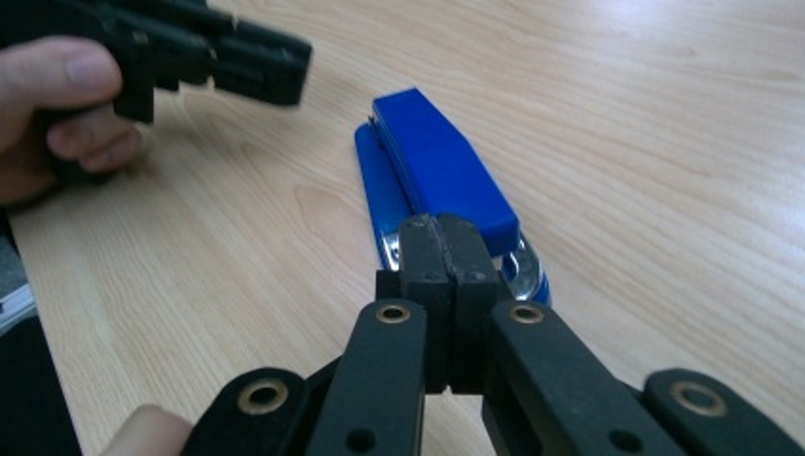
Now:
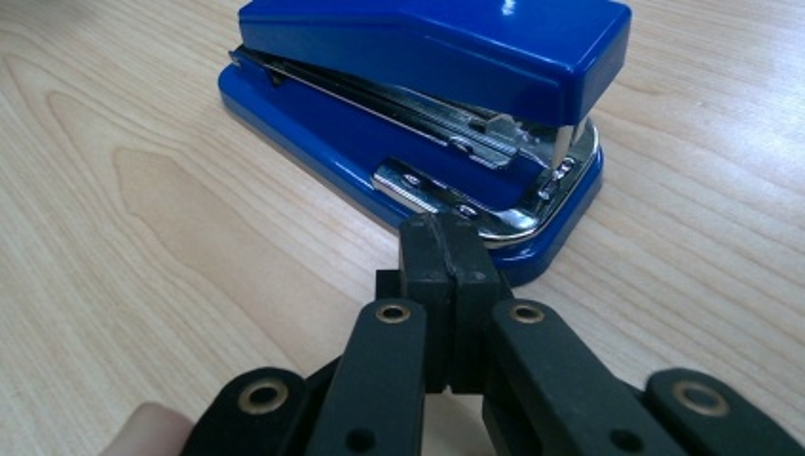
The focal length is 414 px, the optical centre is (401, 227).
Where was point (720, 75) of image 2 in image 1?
[760, 164]
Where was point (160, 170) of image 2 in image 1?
[330, 204]
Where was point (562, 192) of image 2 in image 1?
moved
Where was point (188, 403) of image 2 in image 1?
hidden
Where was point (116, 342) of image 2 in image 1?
[310, 318]
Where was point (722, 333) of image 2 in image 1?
[754, 350]
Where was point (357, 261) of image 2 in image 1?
hidden
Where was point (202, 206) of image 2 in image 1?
[363, 231]
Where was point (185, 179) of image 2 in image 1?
[348, 212]
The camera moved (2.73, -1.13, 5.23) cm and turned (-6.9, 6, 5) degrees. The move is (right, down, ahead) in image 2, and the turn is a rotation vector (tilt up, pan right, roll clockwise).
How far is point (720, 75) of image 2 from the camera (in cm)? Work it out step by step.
Match in image 1: (760, 164)
Lens distortion: small
Without the rotation = (760, 164) rotated by (6.9, -6, -5) degrees = (691, 91)
Shift in x = 691 - 720 = -29 px
Pixels from centre = 691 - 401 = 290 px
Depth = (focal length · move right - pixels from centre · move ahead) / shift = (414 · 2.73 - 290 · 5.23) / (-29) = (1130.22 - 1516.7) / (-29) = -386.48 / (-29) = 13.3 cm
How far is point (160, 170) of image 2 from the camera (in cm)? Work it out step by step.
Match in image 1: (330, 204)
Lens distortion: small
Without the rotation = (330, 204) rotated by (6.9, -6, -5) degrees = (279, 161)
Shift in x = 279 - 160 = 119 px
Pixels from centre = 279 - 401 = -122 px
Depth = (focal length · move right - pixels from centre · move ahead) / shift = (414 · 2.73 - (-122) · 5.23) / 119 = (1130.22 - (-638.06)) / 119 = 1768.28 / 119 = 14.9 cm
